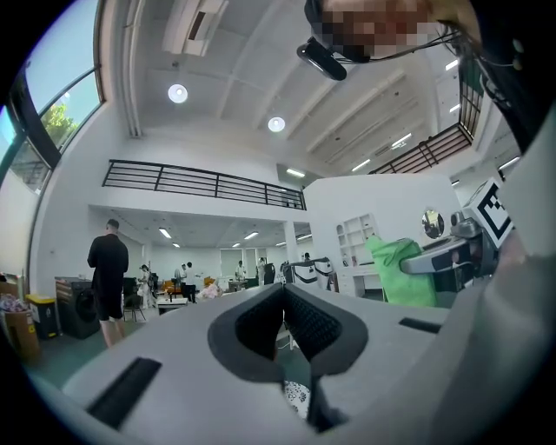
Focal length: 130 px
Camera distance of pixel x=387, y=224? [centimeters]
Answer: ~234.8 cm
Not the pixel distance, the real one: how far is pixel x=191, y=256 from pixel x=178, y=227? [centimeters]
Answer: ~291.8 cm
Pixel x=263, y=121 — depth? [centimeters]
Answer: ~415.5 cm
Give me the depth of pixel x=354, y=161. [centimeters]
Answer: ~646.9 cm
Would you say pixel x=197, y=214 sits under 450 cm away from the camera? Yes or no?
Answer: Yes
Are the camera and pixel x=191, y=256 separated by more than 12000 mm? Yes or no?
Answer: No
